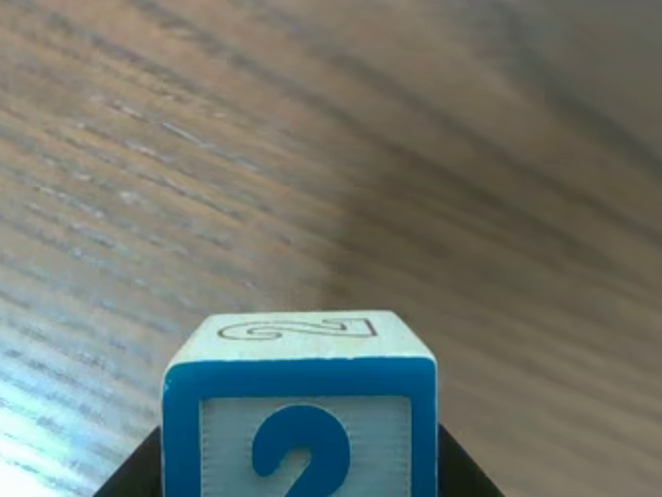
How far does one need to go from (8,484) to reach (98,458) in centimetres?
2.1

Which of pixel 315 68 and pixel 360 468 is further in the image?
pixel 315 68

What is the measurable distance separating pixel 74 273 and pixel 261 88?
2.42 inches

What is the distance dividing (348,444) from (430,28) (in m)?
0.113

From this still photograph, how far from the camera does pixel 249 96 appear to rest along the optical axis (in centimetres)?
15.1

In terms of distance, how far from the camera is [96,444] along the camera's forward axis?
0.147m

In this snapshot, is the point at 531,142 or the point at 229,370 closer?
the point at 229,370

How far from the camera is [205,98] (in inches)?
5.91

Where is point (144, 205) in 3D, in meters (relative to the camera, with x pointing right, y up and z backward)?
(-0.044, 0.010, -0.148)

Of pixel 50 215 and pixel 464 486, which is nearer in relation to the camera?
pixel 464 486

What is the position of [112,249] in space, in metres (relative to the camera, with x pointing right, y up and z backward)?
(-0.051, 0.000, -0.148)

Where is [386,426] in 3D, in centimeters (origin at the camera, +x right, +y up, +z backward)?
(0.6, -2.1, -7.6)

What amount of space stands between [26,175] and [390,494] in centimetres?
11.4

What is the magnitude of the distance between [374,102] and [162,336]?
0.245 feet

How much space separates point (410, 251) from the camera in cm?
15.5

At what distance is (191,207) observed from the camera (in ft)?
0.491

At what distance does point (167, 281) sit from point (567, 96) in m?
0.106

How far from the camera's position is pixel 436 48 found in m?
0.156

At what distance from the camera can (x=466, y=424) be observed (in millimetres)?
156

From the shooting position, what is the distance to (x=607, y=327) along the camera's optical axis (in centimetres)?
16.0

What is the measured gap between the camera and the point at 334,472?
0.247 ft
